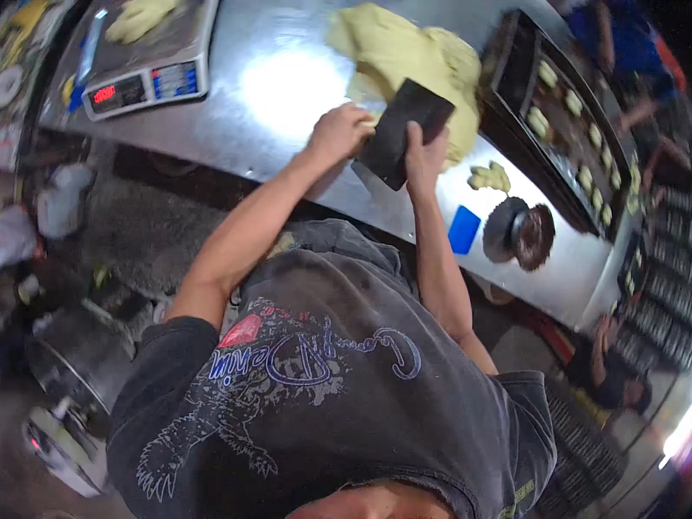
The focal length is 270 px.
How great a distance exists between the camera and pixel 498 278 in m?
0.75

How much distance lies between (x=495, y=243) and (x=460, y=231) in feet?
0.47

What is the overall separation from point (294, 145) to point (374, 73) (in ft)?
0.79

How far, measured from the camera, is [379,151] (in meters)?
0.47

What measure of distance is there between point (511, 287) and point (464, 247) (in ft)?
0.93

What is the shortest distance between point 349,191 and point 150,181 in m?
1.22

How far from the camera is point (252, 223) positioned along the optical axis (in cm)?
31.8

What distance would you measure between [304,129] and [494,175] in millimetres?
500

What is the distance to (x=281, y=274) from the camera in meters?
0.33

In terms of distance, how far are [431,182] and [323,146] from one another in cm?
17.7

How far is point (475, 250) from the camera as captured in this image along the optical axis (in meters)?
0.70

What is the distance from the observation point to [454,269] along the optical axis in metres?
0.41

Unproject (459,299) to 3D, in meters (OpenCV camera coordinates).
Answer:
(0.178, 0.060, 0.385)

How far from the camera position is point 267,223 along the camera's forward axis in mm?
337

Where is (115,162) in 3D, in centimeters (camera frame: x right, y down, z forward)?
(-129.5, -57.5, 101.0)

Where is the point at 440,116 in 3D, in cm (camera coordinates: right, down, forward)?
(17.3, -25.3, 40.3)

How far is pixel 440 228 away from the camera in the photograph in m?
0.41

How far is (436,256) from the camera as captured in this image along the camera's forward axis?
16.09 inches
